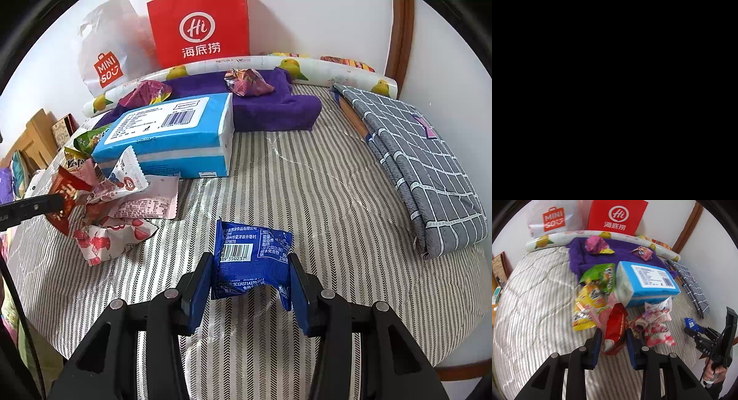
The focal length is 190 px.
(1) Which one is closer up, point 126,196 or the blue packet at pixel 252,258? Reply in plain English.
Solution: It's the blue packet at pixel 252,258.
(2) Checking: how far is point 328,167 from my camera right now? Reply in plain English.
Solution: About 0.195 m from the camera.
(3) Where along the depth axis is point 252,81, counting from the camera? Reply in plain English.
Solution: 0.276 m.
(4) Is point 136,228 located more distant from the camera compared to point 229,284? (yes/no)
Solution: Yes
(5) Tell me which of point 229,285 and point 358,138 is more distant from the lens. Reply in plain English.
Solution: Point 358,138, I'd say.
(6) Report the point-to-point distance between point 126,196 and the blue packet at pixel 252,258. Reply in plain English.
Solution: Straight line: 0.138 m.
(7) Using depth, how far is point 252,81 from point 229,284? Reply in plain English.
Solution: Estimated: 0.318 m.
